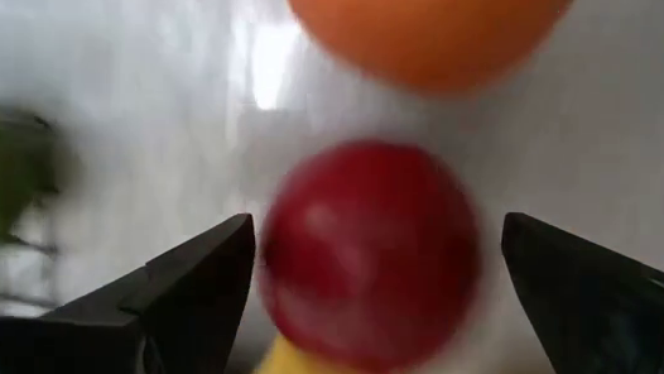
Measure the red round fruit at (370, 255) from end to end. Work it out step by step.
True size ≈ 6.5 cm
Edge pixels: (327, 359), (416, 147)
Apparent size = √((416 - 327)² + (359 - 147)²) = 230 px
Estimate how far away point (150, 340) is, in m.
0.061
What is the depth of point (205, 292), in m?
0.078
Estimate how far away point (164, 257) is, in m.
0.079
